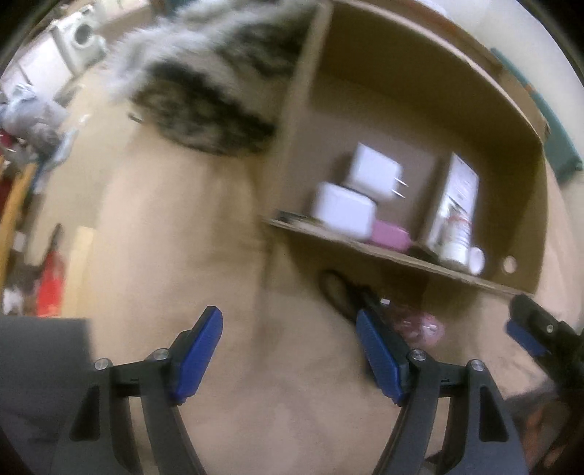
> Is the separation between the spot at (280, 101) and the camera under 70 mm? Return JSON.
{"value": false}
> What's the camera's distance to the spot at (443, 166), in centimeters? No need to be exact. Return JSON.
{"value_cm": 20}
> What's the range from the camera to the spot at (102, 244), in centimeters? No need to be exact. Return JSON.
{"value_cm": 17}
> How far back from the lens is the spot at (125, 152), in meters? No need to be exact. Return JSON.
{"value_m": 0.20}
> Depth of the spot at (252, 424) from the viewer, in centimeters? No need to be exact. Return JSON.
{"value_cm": 14}
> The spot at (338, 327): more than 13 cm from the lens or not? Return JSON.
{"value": true}
